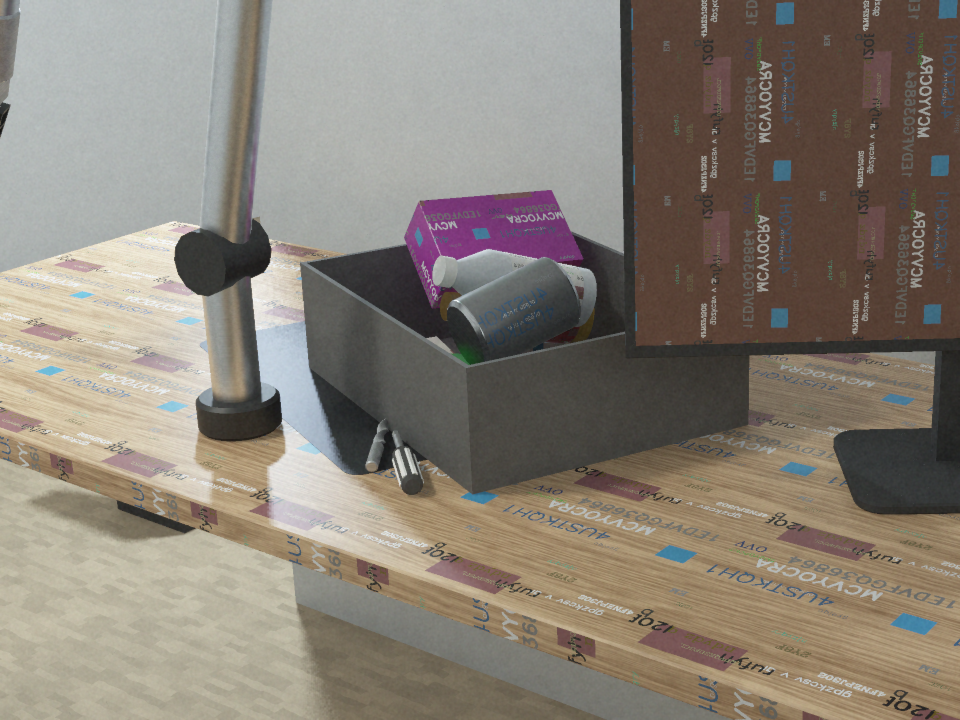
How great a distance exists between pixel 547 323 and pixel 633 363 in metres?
0.094

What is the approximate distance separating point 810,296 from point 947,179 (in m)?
0.148

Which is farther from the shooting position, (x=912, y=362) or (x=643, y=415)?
(x=912, y=362)

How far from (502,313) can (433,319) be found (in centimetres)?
33.7

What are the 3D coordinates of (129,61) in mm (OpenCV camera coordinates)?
(-1076, -916, 4967)

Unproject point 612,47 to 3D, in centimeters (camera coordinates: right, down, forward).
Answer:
(16.9, -39.8, 206.2)

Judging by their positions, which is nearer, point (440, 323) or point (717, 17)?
point (717, 17)

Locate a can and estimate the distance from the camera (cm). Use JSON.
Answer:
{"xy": [514, 312], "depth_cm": 150.6}

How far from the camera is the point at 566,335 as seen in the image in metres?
1.704

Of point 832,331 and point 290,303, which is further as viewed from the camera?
point 290,303

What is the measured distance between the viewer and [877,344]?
140.0cm

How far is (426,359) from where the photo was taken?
1.479 m

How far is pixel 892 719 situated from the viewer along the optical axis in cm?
107.5

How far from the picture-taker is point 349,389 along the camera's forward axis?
5.508 feet

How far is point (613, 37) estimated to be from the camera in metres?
2.057

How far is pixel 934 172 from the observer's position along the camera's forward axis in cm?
134.6

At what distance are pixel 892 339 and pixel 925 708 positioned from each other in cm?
40.5

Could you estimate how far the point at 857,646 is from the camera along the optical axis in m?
1.166
